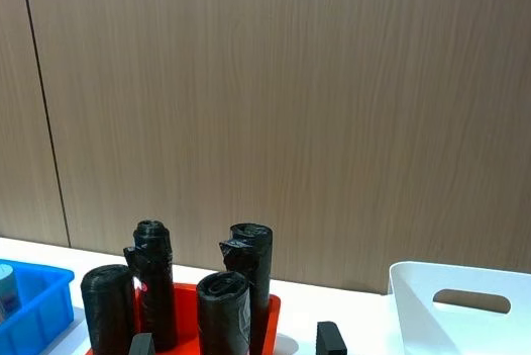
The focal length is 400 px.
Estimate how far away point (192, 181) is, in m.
0.636
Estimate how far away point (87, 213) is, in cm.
72.4
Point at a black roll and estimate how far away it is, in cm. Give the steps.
Pixel: (222, 291)
Edges: (200, 348), (248, 346)
Apparent size = sqrt((248 - 200)**2 + (348 - 346)**2) = 48 px
Actual size ~ 4.1 cm
Depth = focal length * actual size / apparent size = 400 * 4.1 / 48 = 34.2 cm
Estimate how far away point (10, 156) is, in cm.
72.8
